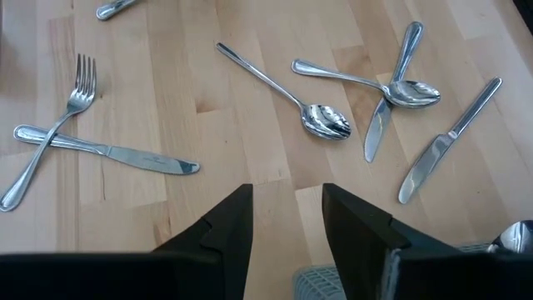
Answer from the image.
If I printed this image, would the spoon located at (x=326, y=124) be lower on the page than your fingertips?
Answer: no
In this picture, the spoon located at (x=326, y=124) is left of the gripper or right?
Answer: right
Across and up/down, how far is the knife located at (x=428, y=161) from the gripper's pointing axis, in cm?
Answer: 18.2 cm right, then 7.1 cm down
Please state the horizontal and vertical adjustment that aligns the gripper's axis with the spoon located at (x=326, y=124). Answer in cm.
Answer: 5.9 cm right, then 2.7 cm down
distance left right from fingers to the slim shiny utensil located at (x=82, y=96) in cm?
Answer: 23.1 cm left
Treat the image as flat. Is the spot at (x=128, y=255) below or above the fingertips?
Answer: below
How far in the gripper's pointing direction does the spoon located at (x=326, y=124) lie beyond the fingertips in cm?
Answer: 20.0 cm
